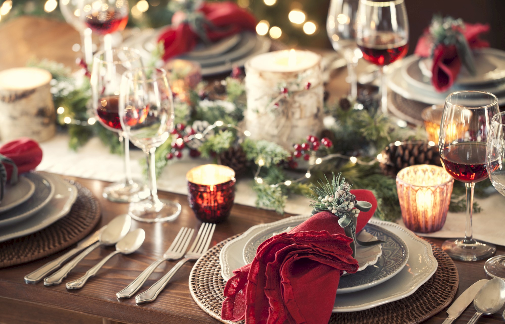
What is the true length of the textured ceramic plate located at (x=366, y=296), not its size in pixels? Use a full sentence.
Physically, the textured ceramic plate located at (x=366, y=296) is about 10.3 in in length.
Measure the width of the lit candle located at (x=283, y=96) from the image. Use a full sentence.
The real-world width of the lit candle located at (x=283, y=96) is close to 4.8 in.
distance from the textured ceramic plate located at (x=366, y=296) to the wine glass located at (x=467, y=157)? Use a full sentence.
Going straight from the textured ceramic plate located at (x=366, y=296) to the wine glass located at (x=467, y=157) covers 9.2 in.
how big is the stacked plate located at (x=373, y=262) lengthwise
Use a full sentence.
Measured along its longest side, the stacked plate located at (x=373, y=262) is about 10.4 in.
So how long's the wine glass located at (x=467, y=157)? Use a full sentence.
The longest side of the wine glass located at (x=467, y=157) is approximately 8.6 in.
